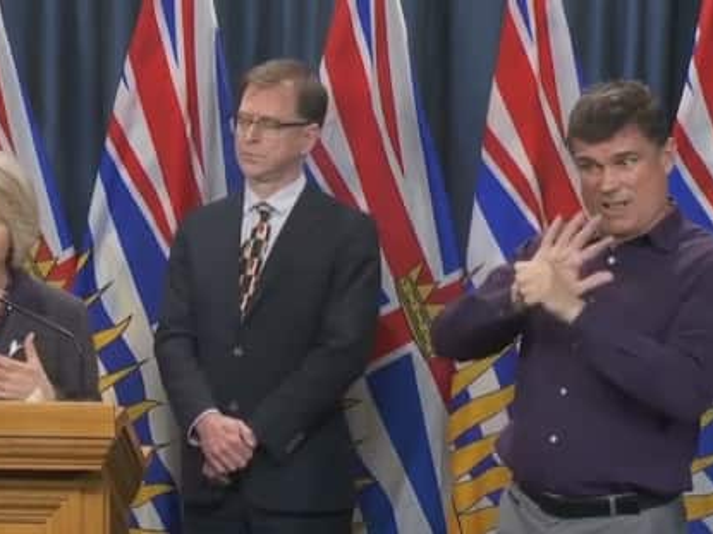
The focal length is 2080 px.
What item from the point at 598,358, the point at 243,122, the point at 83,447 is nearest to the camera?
the point at 83,447

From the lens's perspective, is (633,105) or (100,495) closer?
(100,495)

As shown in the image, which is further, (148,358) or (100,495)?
(148,358)

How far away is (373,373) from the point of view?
537 cm

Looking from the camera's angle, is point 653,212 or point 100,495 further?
point 653,212

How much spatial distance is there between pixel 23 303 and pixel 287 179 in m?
1.02

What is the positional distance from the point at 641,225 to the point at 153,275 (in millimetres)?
1719

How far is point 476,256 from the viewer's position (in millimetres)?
5325

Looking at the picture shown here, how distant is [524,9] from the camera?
5.37 metres

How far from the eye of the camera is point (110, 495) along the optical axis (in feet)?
10.6

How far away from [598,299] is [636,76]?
5.46 feet

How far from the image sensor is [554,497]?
399cm

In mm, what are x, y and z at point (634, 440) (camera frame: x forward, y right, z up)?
(3944, 524, -327)

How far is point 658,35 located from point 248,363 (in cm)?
149

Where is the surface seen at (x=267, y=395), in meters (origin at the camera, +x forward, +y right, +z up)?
(4.92, -0.21, -0.30)

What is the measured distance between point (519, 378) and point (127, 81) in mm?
1700

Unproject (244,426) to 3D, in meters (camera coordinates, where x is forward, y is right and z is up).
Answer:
(4.84, -0.26, -0.37)

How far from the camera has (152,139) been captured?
5388mm

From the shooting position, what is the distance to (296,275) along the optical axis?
4.99 meters

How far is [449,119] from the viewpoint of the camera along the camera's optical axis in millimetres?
5663

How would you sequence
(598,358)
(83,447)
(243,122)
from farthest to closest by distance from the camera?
1. (243,122)
2. (598,358)
3. (83,447)

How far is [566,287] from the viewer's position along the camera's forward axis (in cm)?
384

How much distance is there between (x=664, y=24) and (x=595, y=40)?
7.3 inches
